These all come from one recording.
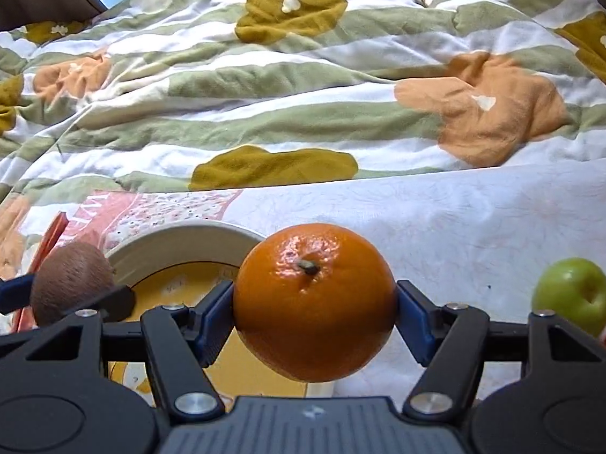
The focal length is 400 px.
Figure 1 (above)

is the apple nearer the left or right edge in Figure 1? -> Right
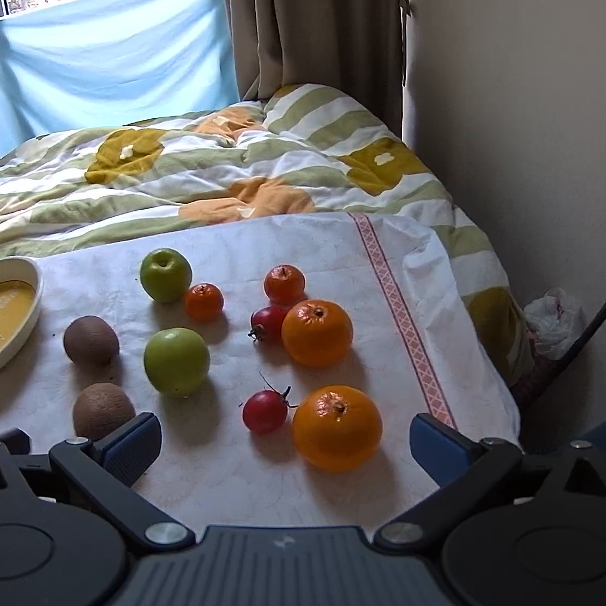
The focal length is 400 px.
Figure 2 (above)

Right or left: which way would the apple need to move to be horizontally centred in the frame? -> Right
